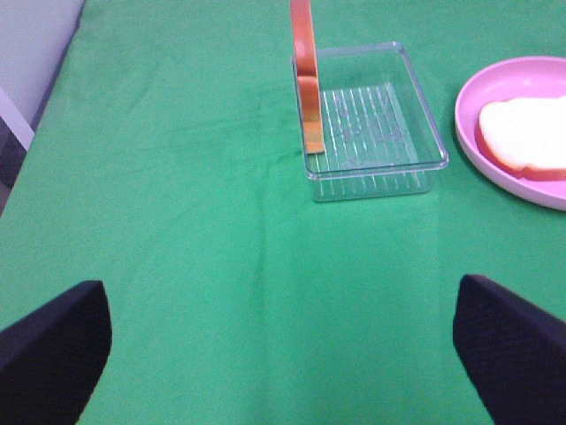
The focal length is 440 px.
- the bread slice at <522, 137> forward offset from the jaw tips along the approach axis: 33 cm.
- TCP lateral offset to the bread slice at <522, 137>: Right: 25 cm.
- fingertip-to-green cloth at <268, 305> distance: 27 cm.
